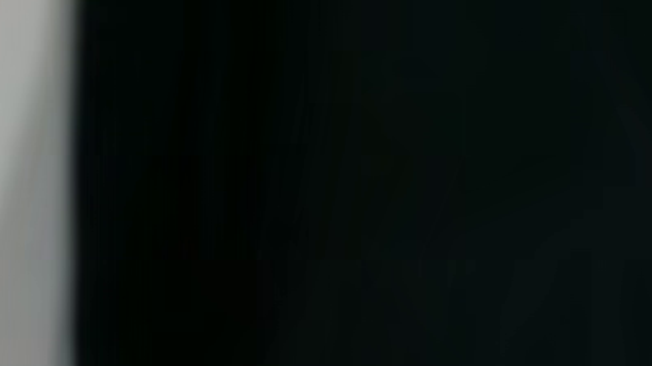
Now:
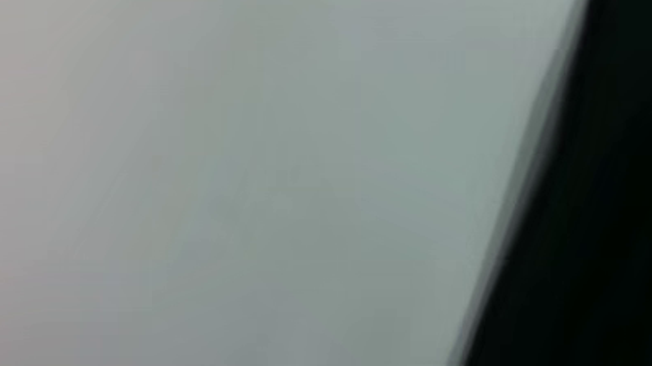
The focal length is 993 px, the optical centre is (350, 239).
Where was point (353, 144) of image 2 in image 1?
out of view
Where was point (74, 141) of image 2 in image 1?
out of view
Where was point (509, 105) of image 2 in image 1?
out of view
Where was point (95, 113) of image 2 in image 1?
out of view
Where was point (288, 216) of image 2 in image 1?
out of view
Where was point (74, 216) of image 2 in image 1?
out of view
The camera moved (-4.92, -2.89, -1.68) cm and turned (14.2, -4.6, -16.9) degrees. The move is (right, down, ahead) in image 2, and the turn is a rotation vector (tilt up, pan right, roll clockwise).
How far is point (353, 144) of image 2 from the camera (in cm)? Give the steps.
Same point in image 1: out of view, so can't triangulate
Estimated depth ≈ 18.2 cm
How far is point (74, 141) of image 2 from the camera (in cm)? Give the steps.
Same point in image 1: out of view, so can't triangulate
Estimated depth ≈ 14.0 cm
